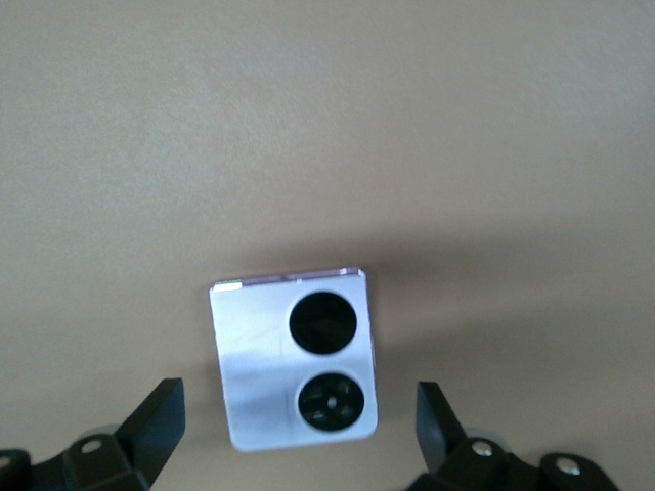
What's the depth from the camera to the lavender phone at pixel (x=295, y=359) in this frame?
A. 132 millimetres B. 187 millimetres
B
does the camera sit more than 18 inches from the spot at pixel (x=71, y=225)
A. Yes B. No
B
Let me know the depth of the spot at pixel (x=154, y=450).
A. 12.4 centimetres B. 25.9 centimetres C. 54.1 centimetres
A
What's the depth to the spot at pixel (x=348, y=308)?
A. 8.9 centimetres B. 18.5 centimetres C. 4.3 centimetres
B
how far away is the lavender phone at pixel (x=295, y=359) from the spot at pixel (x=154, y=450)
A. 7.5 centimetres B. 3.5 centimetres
A
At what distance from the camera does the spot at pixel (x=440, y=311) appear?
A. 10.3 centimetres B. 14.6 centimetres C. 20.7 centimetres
C
